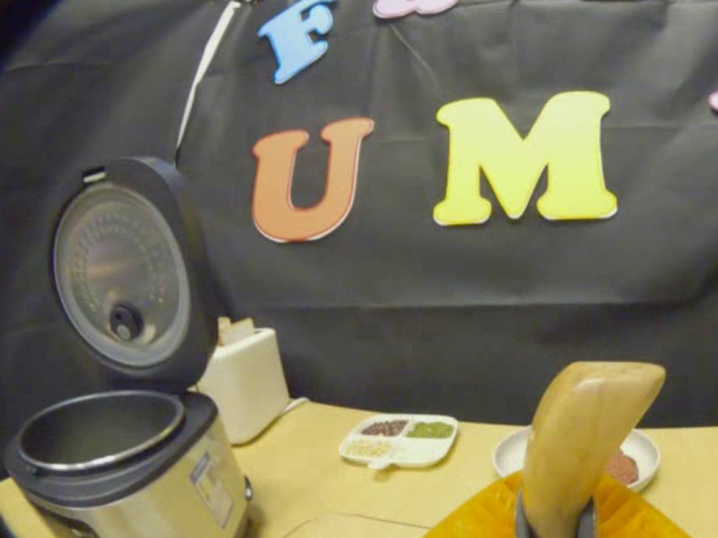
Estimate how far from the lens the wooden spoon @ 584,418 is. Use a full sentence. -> The distance from the camera to the wooden spoon @ 584,418 is 7.9 cm.
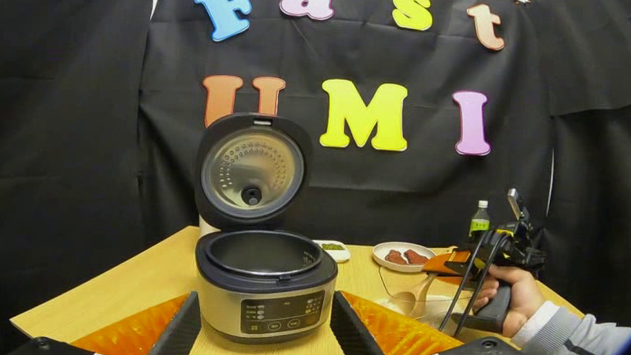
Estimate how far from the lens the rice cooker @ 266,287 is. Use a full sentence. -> The distance from the camera to the rice cooker @ 266,287 is 35.3 cm.
